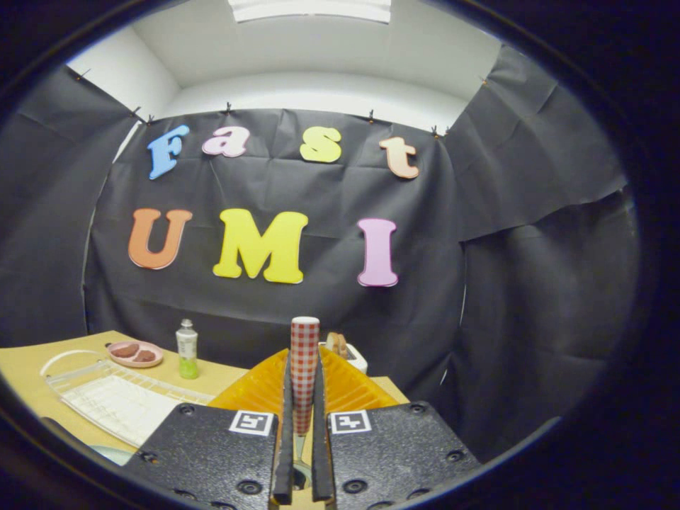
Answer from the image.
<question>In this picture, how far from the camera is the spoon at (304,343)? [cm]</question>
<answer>The depth is 11.0cm.</answer>
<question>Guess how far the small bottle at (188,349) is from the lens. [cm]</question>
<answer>The small bottle at (188,349) sits about 47.2cm away.</answer>
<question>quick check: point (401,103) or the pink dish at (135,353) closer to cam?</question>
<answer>The pink dish at (135,353), I think.</answer>
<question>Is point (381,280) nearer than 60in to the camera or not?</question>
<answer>Yes</answer>
